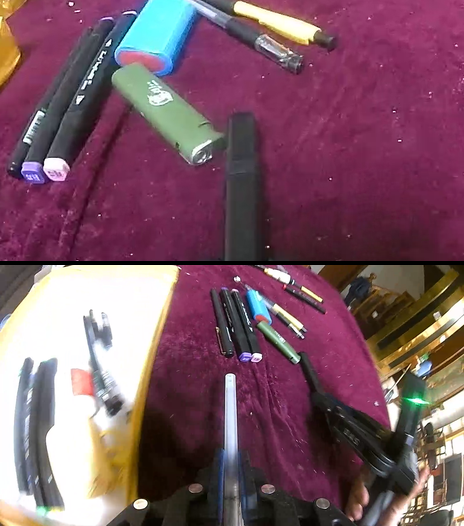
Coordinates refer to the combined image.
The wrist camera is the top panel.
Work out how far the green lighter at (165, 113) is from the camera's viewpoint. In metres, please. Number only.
0.170

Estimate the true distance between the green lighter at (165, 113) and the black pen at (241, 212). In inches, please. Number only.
2.6

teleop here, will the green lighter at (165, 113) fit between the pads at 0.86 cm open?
nope

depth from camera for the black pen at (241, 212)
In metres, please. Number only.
0.134

